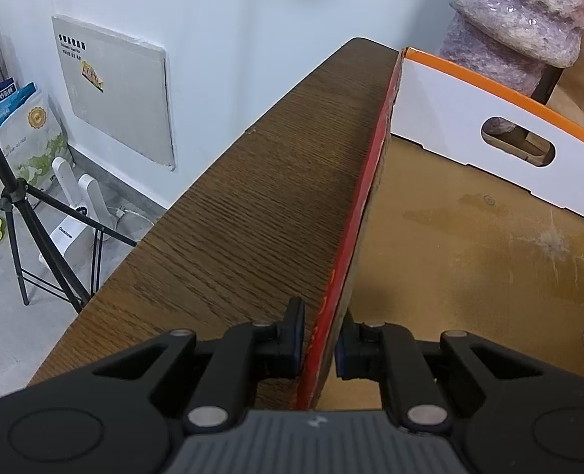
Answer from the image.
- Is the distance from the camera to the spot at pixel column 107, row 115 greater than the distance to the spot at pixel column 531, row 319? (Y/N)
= Y
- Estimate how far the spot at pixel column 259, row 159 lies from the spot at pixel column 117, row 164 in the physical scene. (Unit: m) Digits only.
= 0.904
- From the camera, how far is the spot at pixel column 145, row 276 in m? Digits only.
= 0.192
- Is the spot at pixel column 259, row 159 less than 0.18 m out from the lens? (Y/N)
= N
